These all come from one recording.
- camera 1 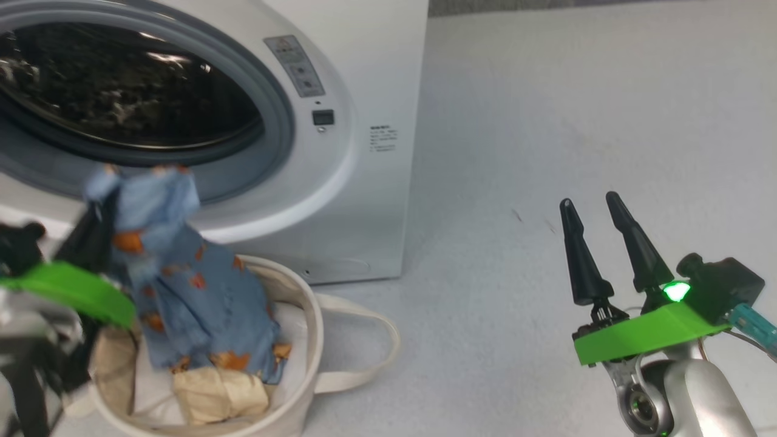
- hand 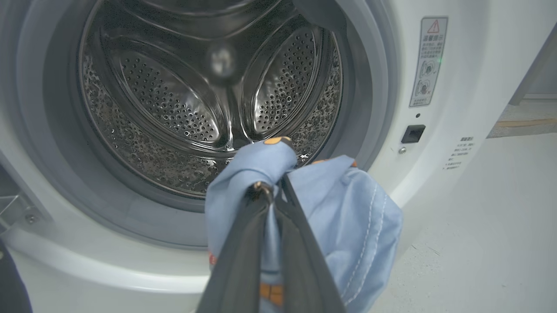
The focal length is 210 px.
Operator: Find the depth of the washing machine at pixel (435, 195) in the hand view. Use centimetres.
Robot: 29.0 cm
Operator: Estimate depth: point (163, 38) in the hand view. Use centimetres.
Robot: 42.8 cm
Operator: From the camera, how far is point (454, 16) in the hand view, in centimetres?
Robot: 16.6 cm
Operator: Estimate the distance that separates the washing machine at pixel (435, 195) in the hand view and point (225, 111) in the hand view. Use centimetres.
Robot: 46.3 cm
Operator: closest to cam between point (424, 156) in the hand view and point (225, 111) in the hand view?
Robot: Point (424, 156) in the hand view
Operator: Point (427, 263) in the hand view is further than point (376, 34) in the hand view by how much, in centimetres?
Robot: 44.4 cm
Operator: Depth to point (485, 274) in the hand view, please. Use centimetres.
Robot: 58.5 cm
